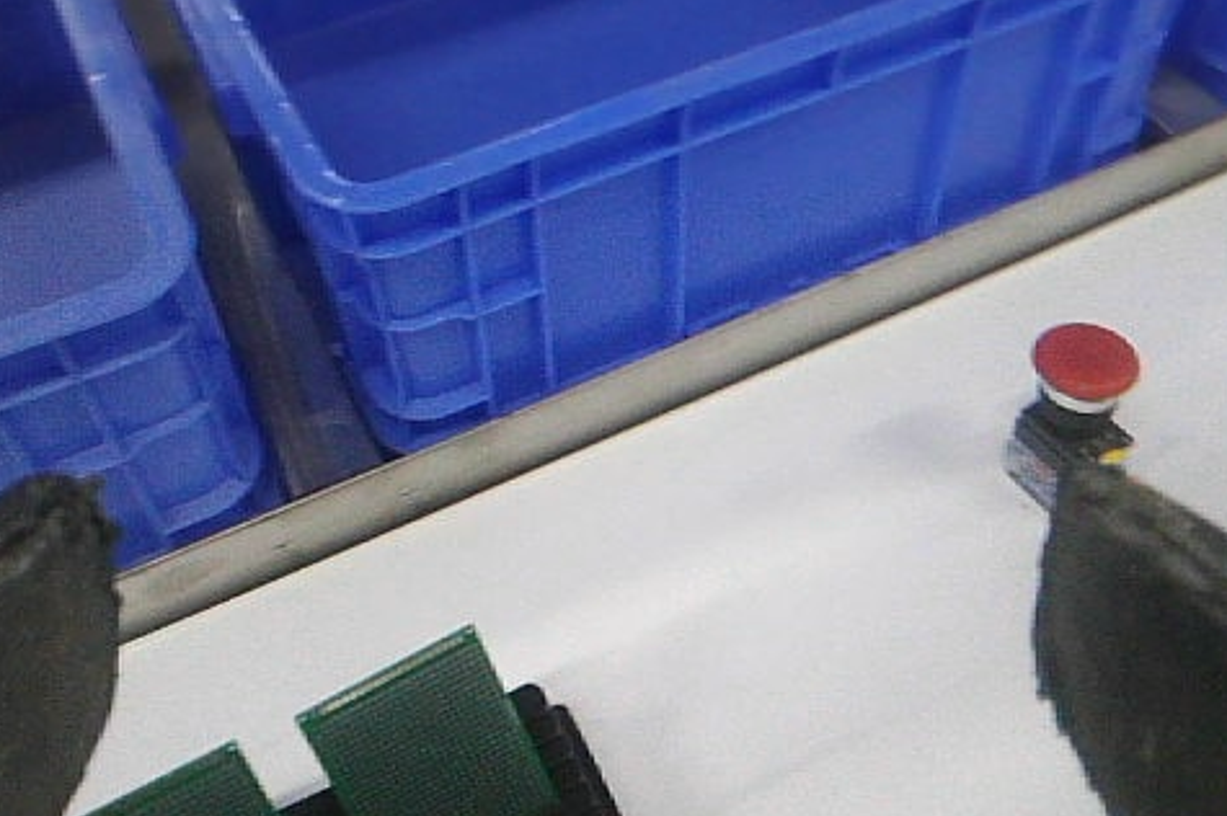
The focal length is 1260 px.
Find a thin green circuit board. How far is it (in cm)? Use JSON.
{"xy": [424, 752], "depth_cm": 39.3}
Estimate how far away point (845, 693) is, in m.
0.47
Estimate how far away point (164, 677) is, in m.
0.51
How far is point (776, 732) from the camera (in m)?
0.46
